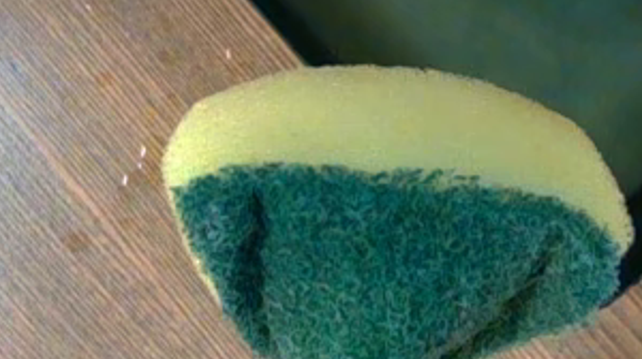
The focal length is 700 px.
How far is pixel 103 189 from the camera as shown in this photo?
0.835 feet

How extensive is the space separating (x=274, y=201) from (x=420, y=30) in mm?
182

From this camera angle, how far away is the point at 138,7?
0.25 metres

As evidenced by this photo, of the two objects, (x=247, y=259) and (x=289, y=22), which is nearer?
(x=247, y=259)

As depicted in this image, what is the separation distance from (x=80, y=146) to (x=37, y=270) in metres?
0.05

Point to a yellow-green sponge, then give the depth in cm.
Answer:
(399,255), 7.2 cm

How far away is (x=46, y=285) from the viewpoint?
0.849 feet

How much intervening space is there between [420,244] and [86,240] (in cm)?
20.8

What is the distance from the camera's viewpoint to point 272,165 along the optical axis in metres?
0.07

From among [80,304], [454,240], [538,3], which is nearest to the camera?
[454,240]

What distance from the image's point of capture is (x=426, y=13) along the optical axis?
0.788 feet

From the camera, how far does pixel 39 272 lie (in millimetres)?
258

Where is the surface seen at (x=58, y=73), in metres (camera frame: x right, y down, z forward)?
(-0.093, -0.038, 0.252)

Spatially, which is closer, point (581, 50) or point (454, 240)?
point (454, 240)

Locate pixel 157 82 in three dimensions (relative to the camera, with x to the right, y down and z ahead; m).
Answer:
(-0.058, -0.035, 0.250)

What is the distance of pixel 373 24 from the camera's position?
0.24 meters

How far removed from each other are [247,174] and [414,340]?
1.00 inches

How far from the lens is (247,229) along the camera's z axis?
0.246 feet
